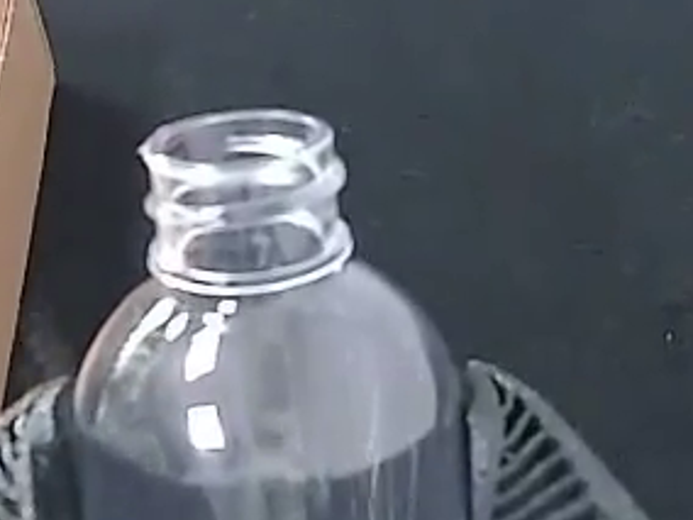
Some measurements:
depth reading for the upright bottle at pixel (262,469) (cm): 13.0
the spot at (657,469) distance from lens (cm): 24.4
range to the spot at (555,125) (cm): 30.1
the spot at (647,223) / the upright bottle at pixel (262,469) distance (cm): 17.6
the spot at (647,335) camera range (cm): 26.3
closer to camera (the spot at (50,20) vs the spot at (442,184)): spot at (442,184)
